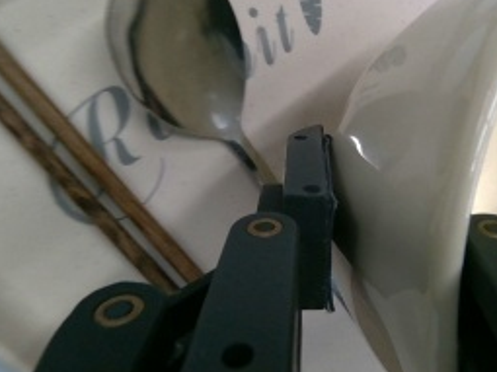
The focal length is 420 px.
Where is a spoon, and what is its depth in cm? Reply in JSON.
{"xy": [174, 34], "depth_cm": 10.4}
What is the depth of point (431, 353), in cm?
7.1
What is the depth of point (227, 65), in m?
0.12
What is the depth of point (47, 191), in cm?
10.6
